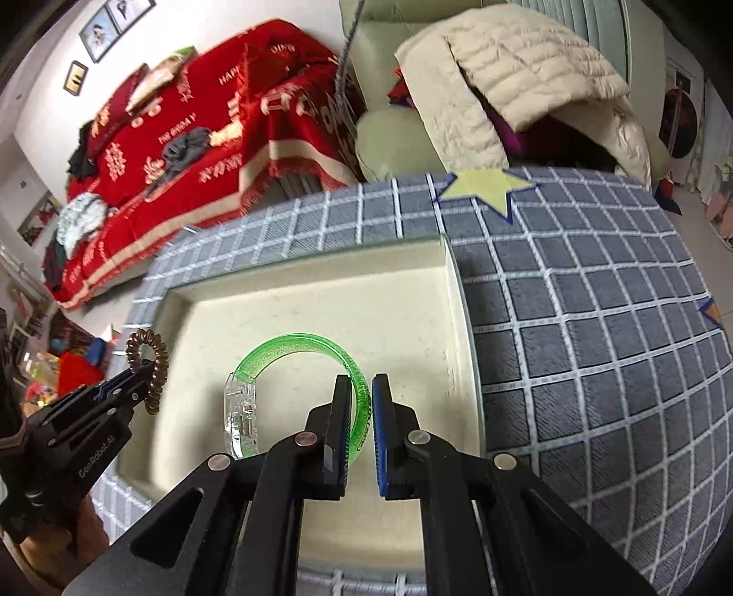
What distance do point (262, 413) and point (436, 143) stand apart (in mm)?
486

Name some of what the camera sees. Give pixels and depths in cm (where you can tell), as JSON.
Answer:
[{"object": "grey checked cloth", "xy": [595, 344], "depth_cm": 14.7}, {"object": "green translucent bracelet", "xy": [293, 349]}, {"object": "tray", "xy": [412, 294], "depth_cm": 21.1}]

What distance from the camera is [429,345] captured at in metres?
0.18

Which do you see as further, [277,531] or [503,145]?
[503,145]

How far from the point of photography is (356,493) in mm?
144

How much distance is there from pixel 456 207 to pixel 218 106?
1410 mm

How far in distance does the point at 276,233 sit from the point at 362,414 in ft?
0.81

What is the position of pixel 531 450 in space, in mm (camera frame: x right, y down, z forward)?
(102, 81, 130)

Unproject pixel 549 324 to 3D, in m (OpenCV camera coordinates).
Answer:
(0.135, 0.008, 0.167)

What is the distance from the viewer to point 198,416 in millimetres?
199

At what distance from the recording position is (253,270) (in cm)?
23.2

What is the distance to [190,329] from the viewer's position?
0.843ft

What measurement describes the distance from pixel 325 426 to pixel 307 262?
16.0 cm

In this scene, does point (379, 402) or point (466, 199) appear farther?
point (466, 199)

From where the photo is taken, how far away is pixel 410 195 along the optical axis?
273 mm

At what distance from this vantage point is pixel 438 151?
16.48 inches

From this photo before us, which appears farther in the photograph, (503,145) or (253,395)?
(503,145)

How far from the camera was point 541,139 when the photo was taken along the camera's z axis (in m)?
0.35
